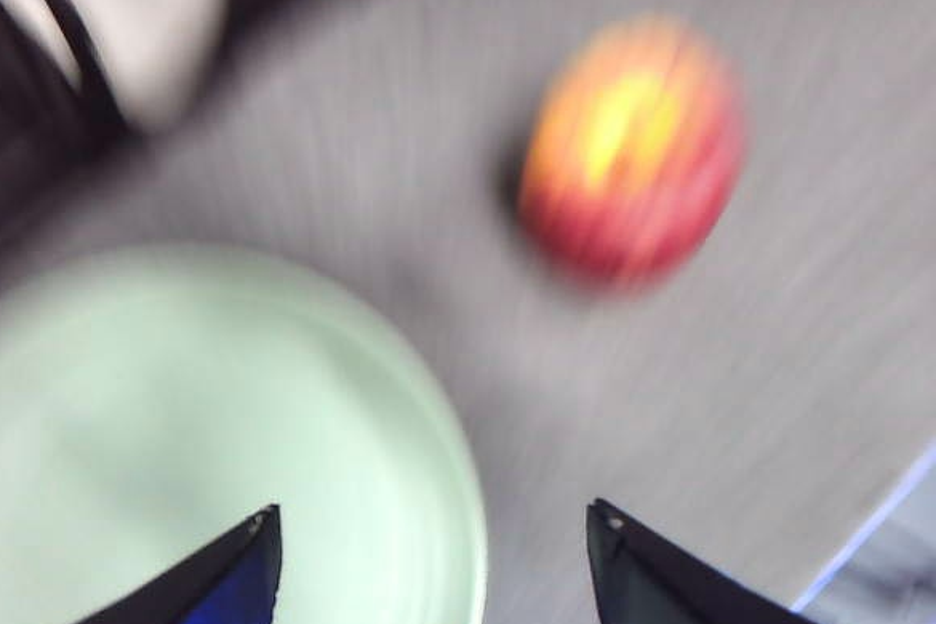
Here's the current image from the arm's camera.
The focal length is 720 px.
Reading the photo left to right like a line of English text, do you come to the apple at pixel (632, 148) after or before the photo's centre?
after

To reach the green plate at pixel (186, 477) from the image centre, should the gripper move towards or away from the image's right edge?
away from

